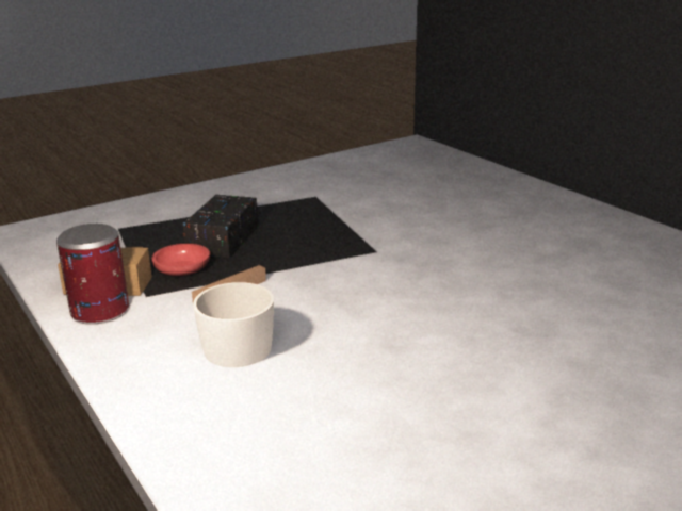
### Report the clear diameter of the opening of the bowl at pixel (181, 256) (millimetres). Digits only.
71

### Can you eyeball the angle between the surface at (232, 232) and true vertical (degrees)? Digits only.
0

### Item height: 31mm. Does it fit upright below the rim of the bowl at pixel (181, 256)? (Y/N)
N

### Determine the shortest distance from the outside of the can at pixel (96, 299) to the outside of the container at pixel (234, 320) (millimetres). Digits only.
130

